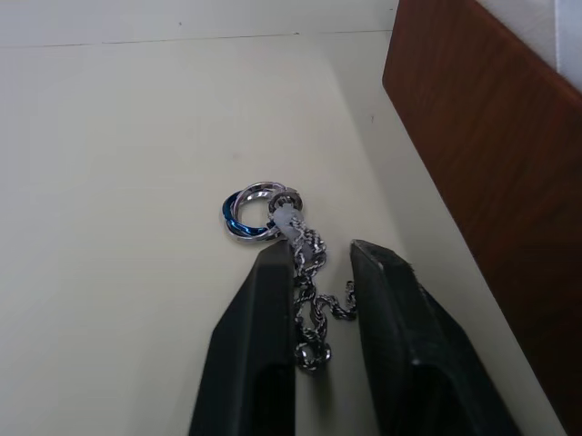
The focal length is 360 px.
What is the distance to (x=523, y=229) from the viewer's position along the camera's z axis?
83 millimetres

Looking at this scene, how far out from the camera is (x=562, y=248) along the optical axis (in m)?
0.073

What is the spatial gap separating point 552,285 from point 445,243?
0.031 m

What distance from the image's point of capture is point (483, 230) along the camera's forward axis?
9.9cm

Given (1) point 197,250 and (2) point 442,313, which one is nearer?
(2) point 442,313

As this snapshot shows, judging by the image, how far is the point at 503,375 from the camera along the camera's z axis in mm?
83

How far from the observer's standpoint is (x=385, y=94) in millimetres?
153

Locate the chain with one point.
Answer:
(306, 272)

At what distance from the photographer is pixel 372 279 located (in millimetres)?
79

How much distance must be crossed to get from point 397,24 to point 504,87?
0.233 ft

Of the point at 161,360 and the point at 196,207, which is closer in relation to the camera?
the point at 161,360

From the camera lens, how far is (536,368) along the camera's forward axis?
84 millimetres

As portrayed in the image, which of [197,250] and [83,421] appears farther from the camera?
[197,250]

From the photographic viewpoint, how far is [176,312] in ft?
0.303

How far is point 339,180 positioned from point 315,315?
4.9 centimetres

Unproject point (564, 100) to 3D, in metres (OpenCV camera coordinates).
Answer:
(0.054, -0.023, 0.069)

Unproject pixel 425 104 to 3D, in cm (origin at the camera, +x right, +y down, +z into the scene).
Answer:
(4.7, -4.0, 12.4)

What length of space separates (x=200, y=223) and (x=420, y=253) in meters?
0.066
